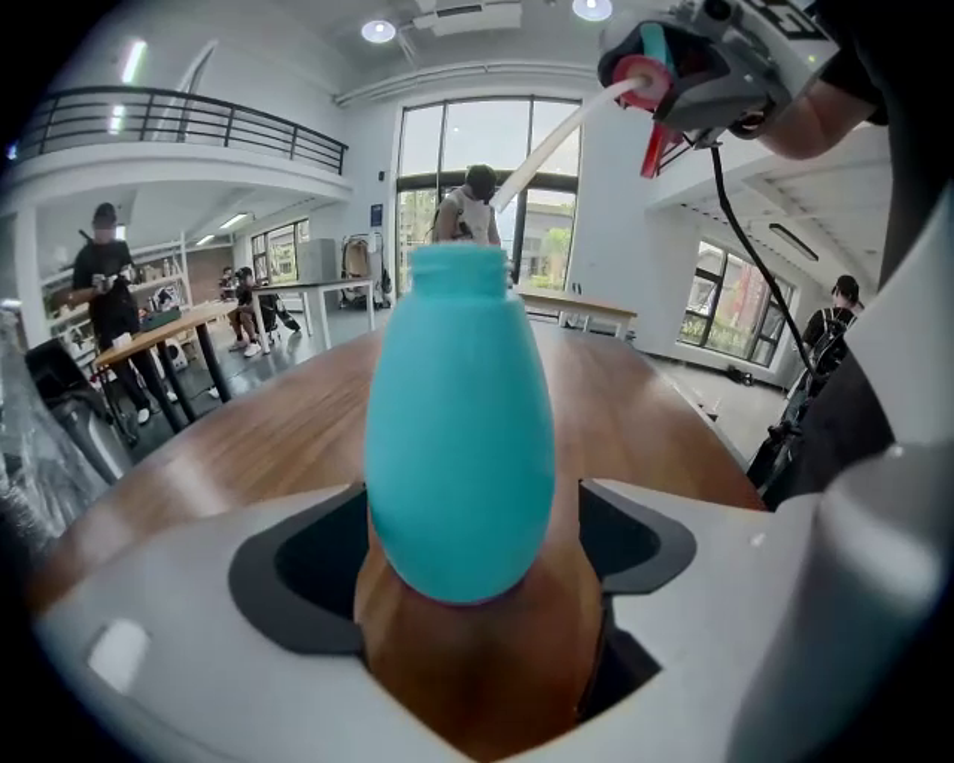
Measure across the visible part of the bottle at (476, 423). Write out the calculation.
Physical span ≈ 7.1 cm
Opposite edges: (367, 423), (552, 423)
Apparent span = 552 - 367 = 185 px
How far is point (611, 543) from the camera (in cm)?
6.6
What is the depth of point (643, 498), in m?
0.06
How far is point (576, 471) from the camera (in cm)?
15.8
